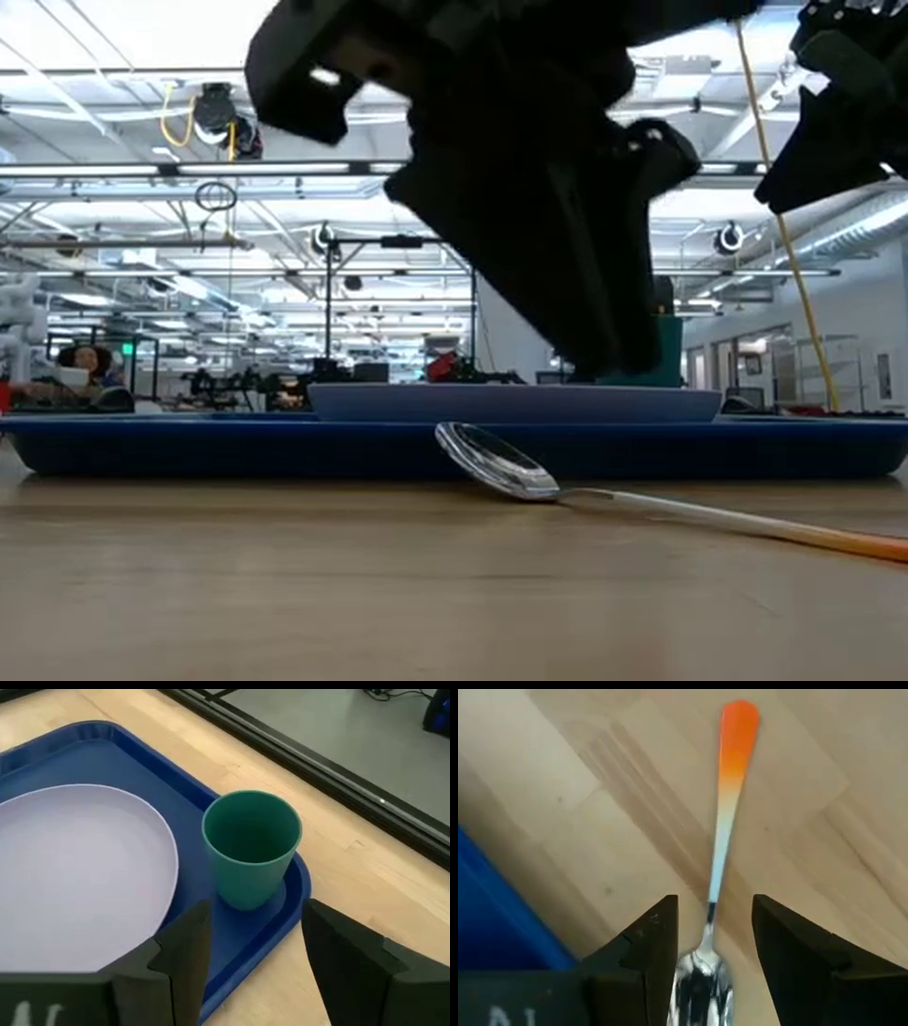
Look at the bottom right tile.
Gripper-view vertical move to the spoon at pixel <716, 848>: Up
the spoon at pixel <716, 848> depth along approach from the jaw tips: 1.7 in
